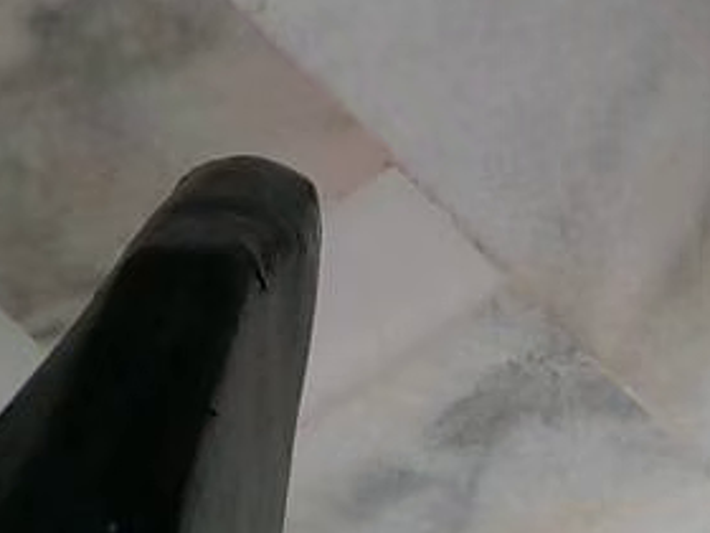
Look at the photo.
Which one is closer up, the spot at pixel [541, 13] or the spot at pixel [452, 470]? the spot at pixel [541, 13]
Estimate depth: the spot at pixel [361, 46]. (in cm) around 65.3 cm
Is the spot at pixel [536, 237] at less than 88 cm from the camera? yes
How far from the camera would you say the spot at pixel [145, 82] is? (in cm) around 70.6 cm
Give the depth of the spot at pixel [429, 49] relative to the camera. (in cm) around 64.2 cm
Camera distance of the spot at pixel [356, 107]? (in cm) around 67.0 cm
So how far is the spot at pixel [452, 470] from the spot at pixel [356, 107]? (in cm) around 26.8 cm
